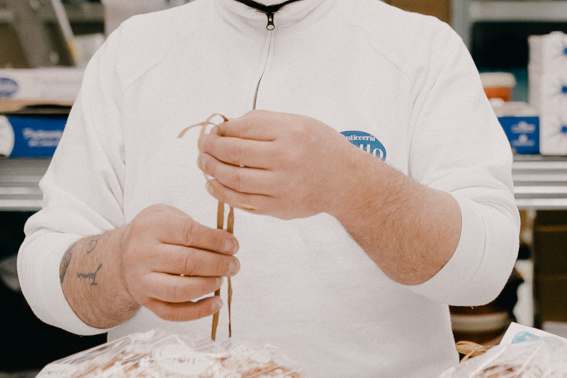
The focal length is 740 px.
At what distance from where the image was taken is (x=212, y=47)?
1.25m

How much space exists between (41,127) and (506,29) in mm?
2314

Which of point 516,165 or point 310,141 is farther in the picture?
point 516,165

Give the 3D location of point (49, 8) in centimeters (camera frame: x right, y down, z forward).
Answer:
(-69, -54, 227)

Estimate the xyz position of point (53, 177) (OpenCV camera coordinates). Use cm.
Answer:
(-36, -2, 121)

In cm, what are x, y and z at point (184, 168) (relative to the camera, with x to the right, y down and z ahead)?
(-15, -3, 119)

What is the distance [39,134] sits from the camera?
5.22 feet

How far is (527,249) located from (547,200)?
1.07m

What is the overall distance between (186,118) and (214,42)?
0.48 ft

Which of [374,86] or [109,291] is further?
[374,86]

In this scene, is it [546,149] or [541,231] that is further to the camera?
[541,231]

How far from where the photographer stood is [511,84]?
1722mm

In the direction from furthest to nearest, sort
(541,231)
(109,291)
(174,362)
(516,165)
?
(541,231) > (516,165) > (109,291) > (174,362)

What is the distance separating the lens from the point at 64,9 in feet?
8.28

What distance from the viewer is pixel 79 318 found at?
1062mm

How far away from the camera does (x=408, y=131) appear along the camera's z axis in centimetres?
118

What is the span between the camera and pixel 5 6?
221 centimetres

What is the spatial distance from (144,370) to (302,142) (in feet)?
0.81

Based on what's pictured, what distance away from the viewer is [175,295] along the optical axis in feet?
2.59

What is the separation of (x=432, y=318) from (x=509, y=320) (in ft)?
2.94

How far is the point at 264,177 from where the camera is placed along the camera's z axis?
0.70 meters

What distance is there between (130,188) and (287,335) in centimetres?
35

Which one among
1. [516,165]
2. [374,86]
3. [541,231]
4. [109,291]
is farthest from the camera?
[541,231]
